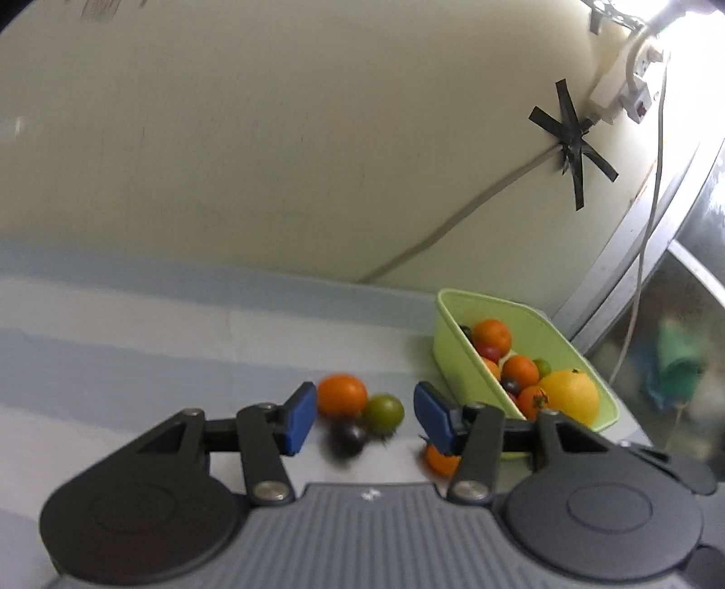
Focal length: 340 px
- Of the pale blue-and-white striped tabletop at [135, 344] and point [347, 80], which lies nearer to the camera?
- The pale blue-and-white striped tabletop at [135, 344]
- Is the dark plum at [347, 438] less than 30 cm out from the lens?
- Yes
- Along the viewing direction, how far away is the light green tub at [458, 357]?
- 26 cm
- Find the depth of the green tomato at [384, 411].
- 20 cm
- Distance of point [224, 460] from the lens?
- 15 cm
